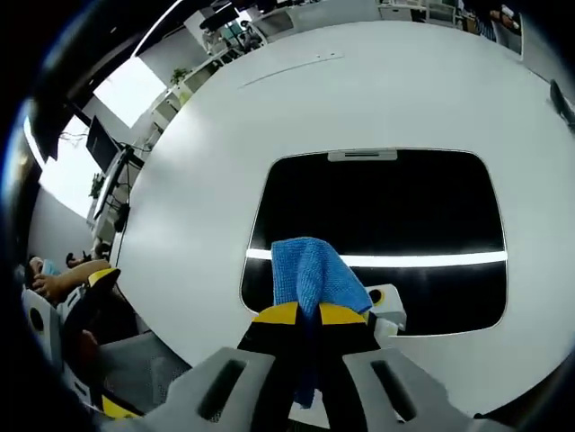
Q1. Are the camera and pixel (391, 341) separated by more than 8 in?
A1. Nope.

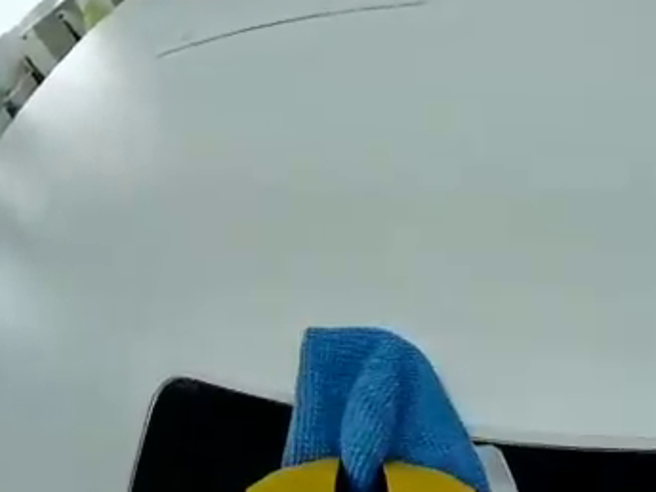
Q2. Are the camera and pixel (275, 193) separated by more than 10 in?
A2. Nope.

